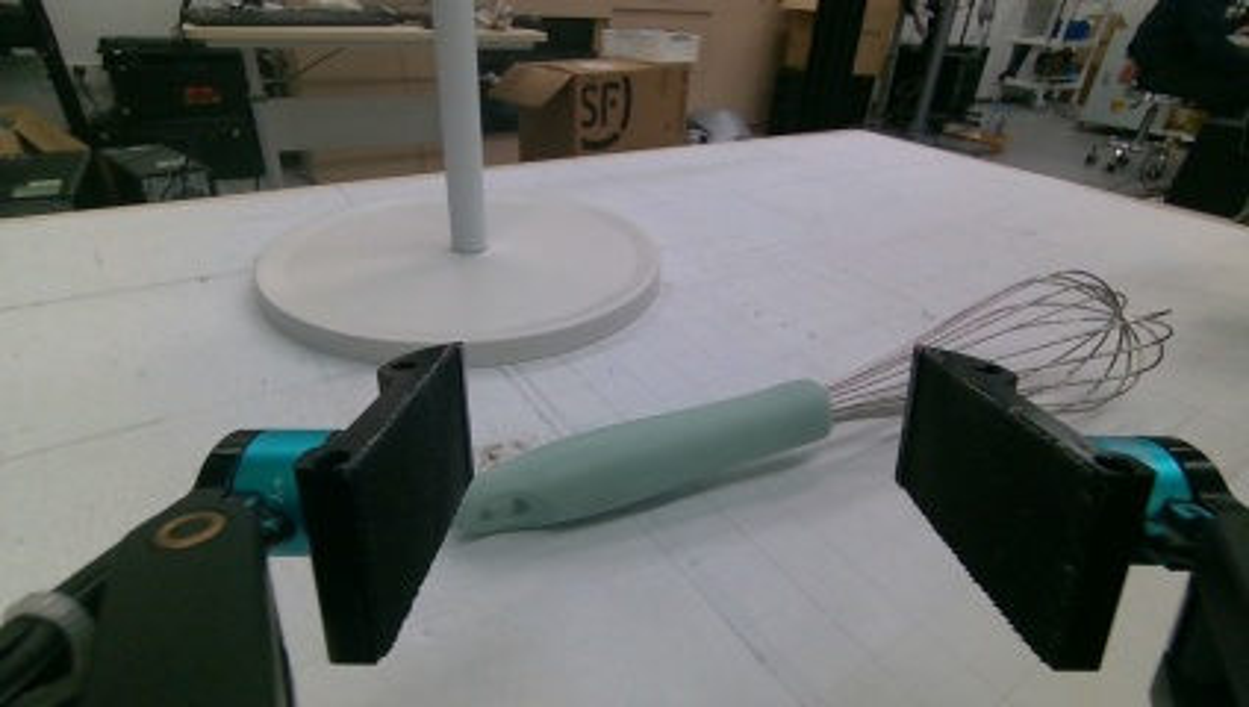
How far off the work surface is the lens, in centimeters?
14.7
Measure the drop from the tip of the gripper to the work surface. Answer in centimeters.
8.4
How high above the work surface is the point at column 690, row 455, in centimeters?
1.7
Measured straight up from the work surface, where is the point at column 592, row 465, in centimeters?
1.9
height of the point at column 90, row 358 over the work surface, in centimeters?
0.0
